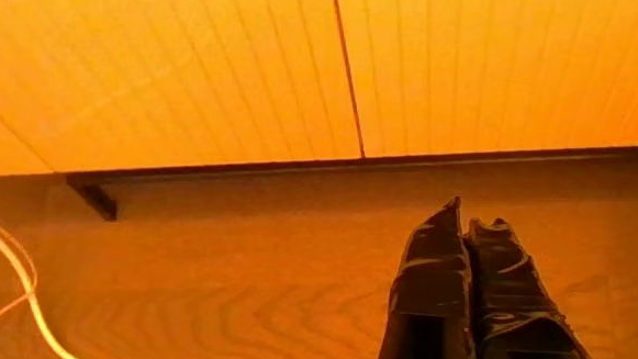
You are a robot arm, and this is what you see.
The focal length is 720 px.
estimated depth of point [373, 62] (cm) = 57
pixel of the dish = Not in view.
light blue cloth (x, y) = Not in the image.
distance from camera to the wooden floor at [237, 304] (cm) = 80
